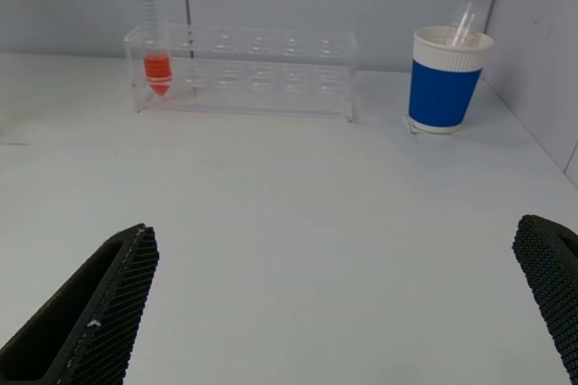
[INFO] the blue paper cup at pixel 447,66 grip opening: 6.3 centimetres
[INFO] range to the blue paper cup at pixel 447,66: 45.3 centimetres
